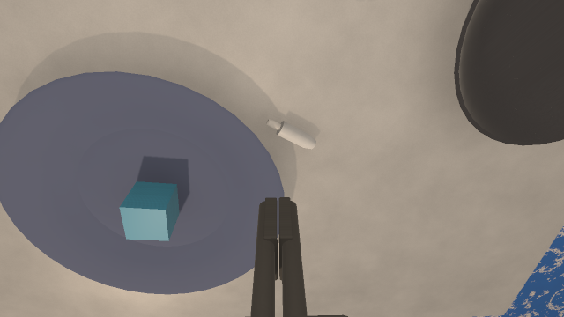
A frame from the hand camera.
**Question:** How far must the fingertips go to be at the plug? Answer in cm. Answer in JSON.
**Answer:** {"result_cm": 9.9}

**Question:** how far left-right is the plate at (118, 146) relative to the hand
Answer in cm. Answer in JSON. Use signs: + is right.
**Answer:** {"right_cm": -12.5}

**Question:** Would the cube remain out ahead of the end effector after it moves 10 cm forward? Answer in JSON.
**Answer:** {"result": false}

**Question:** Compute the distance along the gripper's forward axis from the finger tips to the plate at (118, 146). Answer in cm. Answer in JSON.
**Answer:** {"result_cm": 10.2}

